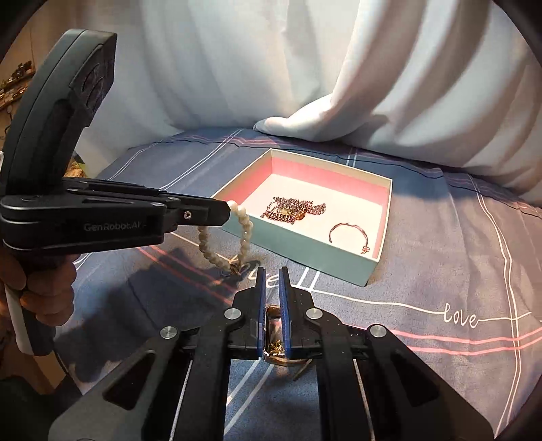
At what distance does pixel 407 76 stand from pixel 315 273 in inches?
11.84

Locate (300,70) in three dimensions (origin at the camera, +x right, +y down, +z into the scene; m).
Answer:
(0.066, -0.322, 0.364)

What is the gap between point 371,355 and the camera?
5.5 cm

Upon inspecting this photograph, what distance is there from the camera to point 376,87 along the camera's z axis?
0.768 feet

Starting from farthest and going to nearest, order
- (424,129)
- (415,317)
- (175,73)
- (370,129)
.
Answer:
1. (175,73)
2. (370,129)
3. (424,129)
4. (415,317)

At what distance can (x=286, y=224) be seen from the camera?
0.889 feet

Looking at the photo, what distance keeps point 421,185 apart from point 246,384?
15.23 inches

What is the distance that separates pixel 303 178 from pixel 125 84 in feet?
1.94

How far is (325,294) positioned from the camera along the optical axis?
0.634 feet

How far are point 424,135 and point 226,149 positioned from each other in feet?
1.36

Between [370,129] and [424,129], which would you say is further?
[370,129]

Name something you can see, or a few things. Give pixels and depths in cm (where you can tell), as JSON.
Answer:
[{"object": "pearl bracelet", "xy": [224, 242]}, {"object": "watch", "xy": [276, 353], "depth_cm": 14.0}, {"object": "bed", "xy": [440, 265], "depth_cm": 18.6}]

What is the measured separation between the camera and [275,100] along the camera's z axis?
0.43m

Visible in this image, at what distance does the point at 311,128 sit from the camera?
33.1cm

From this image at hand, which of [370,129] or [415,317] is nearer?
[415,317]

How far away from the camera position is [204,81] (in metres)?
0.42

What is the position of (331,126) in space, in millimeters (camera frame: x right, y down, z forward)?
(111, -170, 345)

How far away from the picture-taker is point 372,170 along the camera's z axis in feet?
1.12
